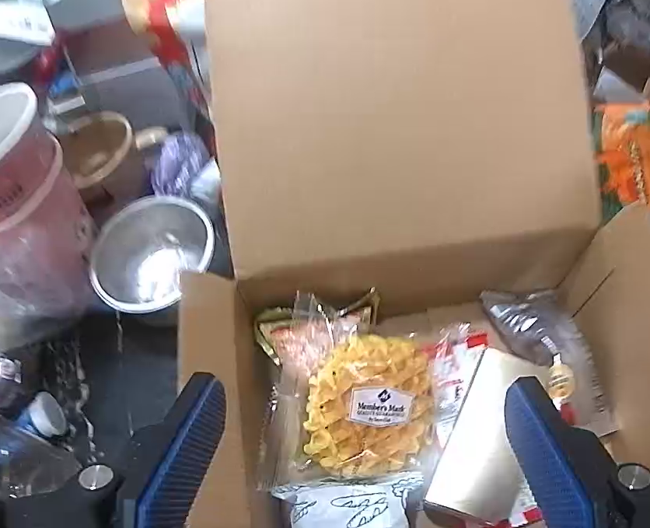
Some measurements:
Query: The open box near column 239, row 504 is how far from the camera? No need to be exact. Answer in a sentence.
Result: The open box near column 239, row 504 appears at a camera distance of 20 cm.
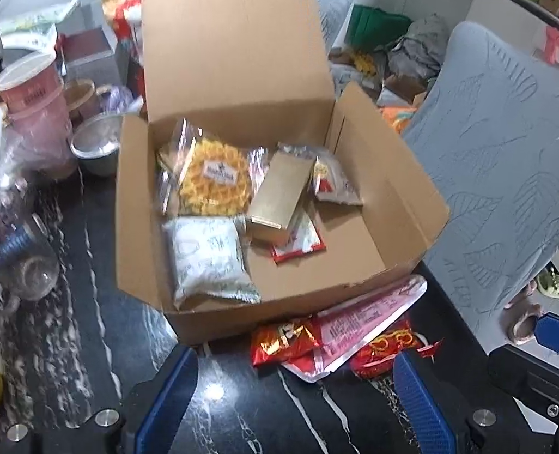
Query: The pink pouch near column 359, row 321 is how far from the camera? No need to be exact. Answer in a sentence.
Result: The pink pouch near column 359, row 321 appears at a camera distance of 29 cm.
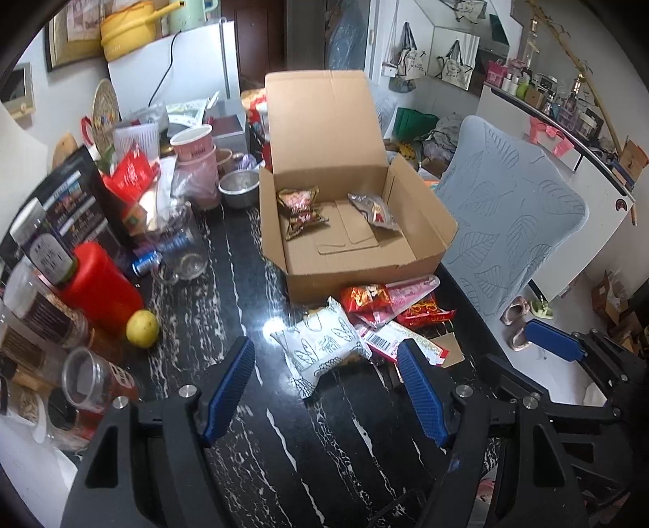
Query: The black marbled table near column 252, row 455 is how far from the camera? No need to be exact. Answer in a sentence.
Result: The black marbled table near column 252, row 455 appears at a camera distance of 24 cm.
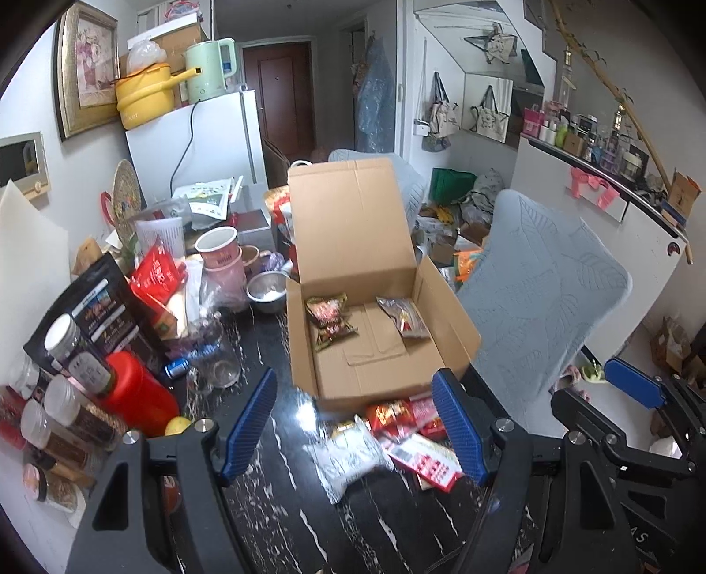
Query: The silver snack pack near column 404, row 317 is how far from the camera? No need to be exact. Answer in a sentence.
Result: The silver snack pack near column 404, row 317 appears at a camera distance of 48 cm.
